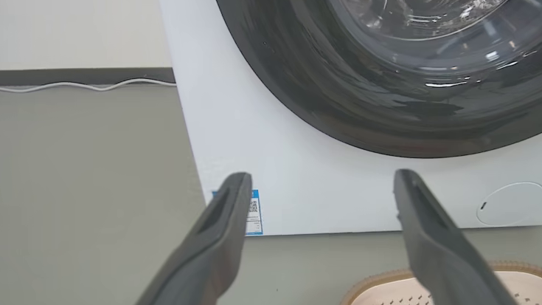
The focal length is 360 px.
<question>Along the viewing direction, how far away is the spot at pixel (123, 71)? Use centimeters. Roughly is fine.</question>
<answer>105</answer>
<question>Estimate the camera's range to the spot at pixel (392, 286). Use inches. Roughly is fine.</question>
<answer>15</answer>
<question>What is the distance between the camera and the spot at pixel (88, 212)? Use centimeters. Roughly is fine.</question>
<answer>68</answer>
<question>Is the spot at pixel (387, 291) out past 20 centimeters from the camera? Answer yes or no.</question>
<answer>yes</answer>
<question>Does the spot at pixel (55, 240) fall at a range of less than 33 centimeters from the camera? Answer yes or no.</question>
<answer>no</answer>
